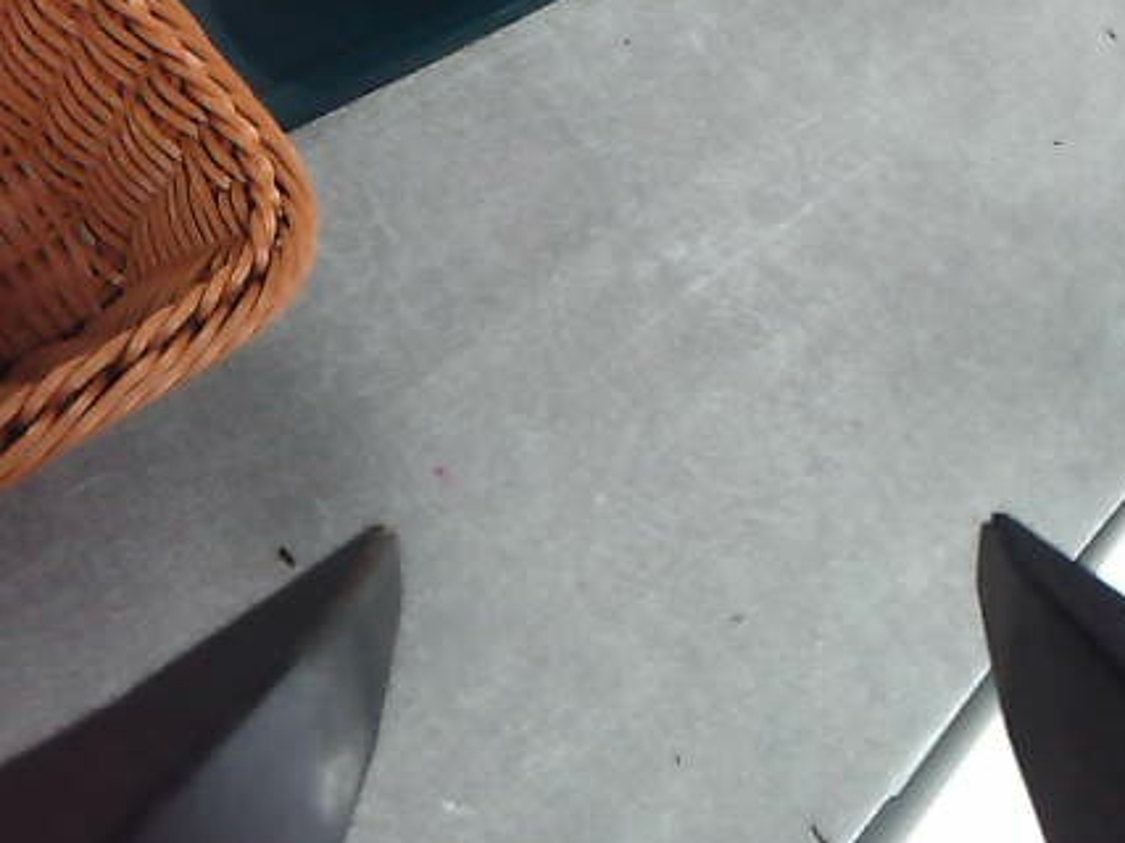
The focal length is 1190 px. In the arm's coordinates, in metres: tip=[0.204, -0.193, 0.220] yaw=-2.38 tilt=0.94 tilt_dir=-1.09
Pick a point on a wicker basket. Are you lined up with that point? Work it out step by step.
Wicker basket: pixel (98, 198)
Spot straight below the gripper: (402, 789)
Gap right in the image ≈ -0.093 m
Gap up in the image ≈ 0.126 m
Image right, in the arm's axes = (cos(yaw), sin(yaw)) = (cos(-2.38), sin(-2.38)) = (-0.724, -0.690)
Image up, in the arm's axes = (-sin(yaw), cos(yaw)) = (0.690, -0.724)
Move = gap right · image right + gap up · image up = -0.093 · (-0.724, -0.690) + 0.126 · (0.690, -0.724) = (0.154, -0.027) m
Target = tip + move = (0.204, -0.193) + (0.154, -0.027) = (0.358, -0.220) m
Distance to move = √(0.154² + (-0.027)²) = 0.156 m
Lined up (within 0.02 m)? 0.156 ≥ 0.02, so no
